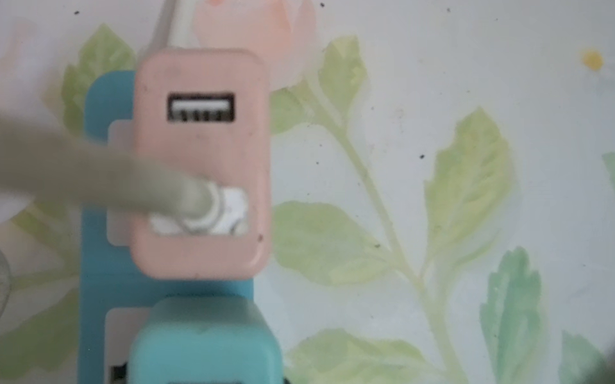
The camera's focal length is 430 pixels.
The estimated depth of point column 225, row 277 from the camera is 76 mm.
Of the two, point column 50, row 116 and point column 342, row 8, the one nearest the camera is point column 50, row 116.
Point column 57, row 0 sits 140 mm from the camera.
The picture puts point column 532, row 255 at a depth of 179 mm.
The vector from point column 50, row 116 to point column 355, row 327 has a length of 129 mm.
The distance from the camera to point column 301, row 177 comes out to 160 mm.
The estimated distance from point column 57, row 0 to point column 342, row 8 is 108 mm.
